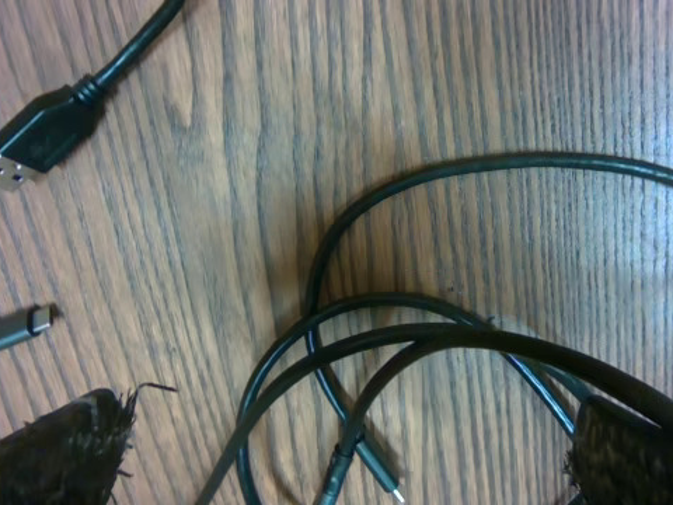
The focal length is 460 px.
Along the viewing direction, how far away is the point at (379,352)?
16.1 centimeters
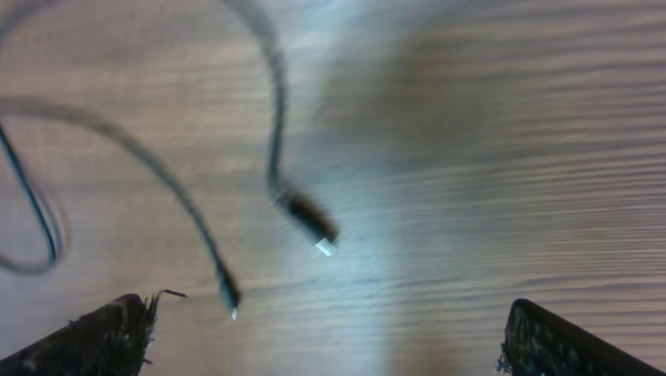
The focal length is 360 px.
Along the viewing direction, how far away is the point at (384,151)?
21.3 centimeters
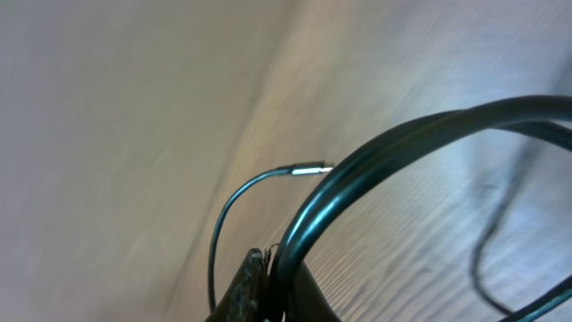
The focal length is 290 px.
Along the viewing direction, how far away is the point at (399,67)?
24.4 centimeters
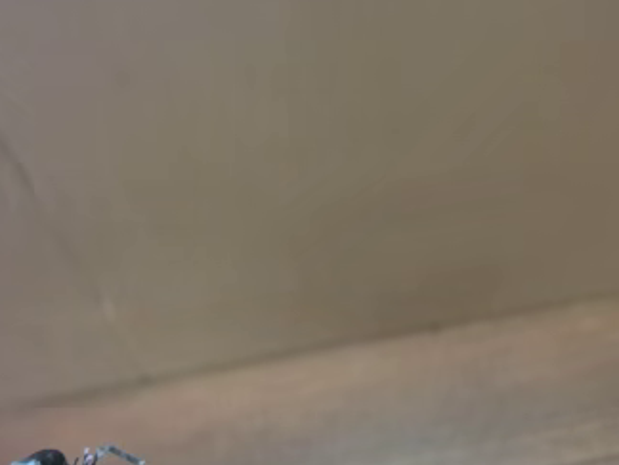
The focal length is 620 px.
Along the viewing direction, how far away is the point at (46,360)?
62.0 centimeters
